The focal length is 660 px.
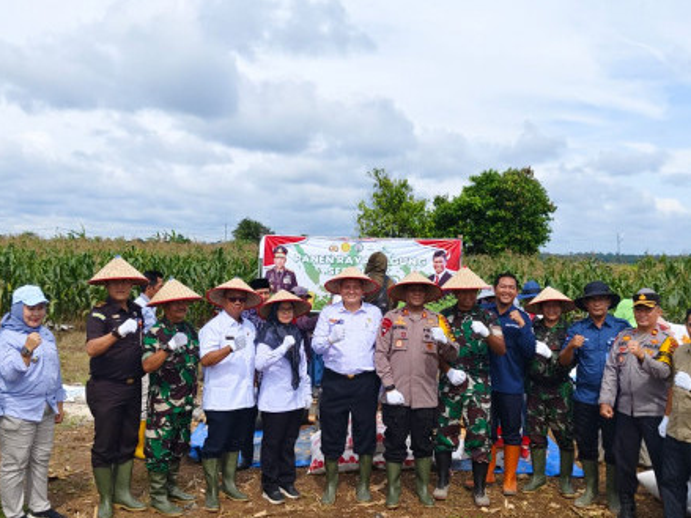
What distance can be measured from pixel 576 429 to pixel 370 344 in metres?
2.14

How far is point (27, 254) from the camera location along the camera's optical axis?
18006 millimetres

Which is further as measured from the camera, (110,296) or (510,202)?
(510,202)

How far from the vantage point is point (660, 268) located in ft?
59.9

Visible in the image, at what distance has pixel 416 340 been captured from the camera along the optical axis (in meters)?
5.90

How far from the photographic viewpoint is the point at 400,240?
12.9 meters

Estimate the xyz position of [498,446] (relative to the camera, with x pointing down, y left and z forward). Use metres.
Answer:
(2.07, -1.68, 7.07)

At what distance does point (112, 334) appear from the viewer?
528 cm

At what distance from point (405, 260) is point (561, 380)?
21.5 feet

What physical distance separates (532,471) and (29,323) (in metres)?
5.00

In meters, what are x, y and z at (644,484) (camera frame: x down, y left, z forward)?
(2.22, -2.94, 6.26)

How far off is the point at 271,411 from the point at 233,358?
0.64m

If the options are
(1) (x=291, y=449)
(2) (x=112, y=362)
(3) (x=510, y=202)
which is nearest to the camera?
(2) (x=112, y=362)

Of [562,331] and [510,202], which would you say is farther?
[510,202]

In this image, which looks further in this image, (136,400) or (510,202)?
(510,202)

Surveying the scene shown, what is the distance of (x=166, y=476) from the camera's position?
5865mm

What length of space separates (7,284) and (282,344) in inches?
536

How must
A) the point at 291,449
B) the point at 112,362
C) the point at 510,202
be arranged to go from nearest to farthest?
1. the point at 112,362
2. the point at 291,449
3. the point at 510,202

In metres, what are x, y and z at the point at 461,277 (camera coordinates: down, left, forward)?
(0.19, -1.11, 6.19)

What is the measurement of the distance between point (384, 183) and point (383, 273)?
23199mm

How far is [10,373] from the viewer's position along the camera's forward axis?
5.01m

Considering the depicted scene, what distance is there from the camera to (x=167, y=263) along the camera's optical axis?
17903 mm

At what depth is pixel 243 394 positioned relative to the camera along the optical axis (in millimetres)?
5871
